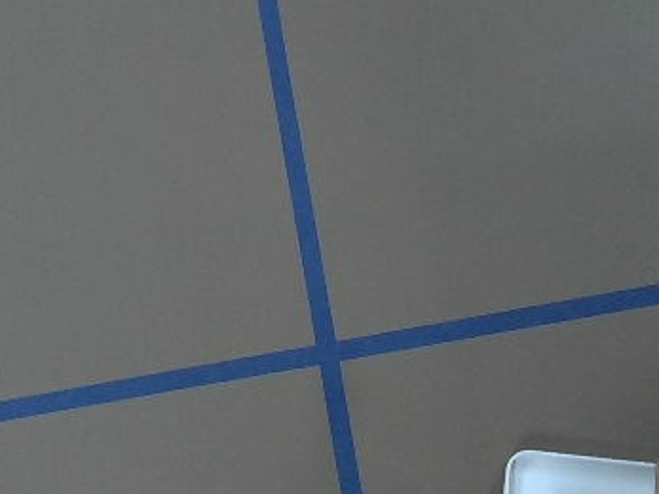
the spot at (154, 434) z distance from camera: 16.7 in.
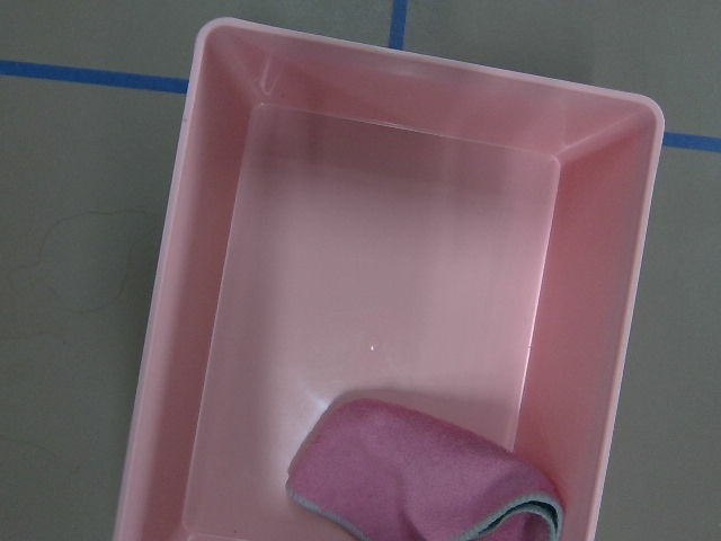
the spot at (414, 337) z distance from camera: 14.6 in.
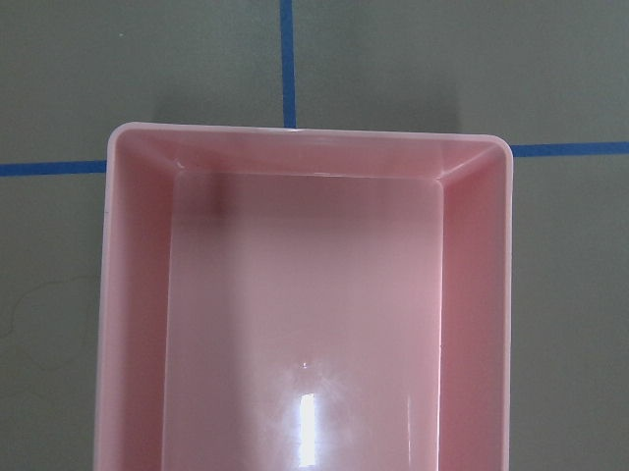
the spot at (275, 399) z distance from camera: 14.5 in.
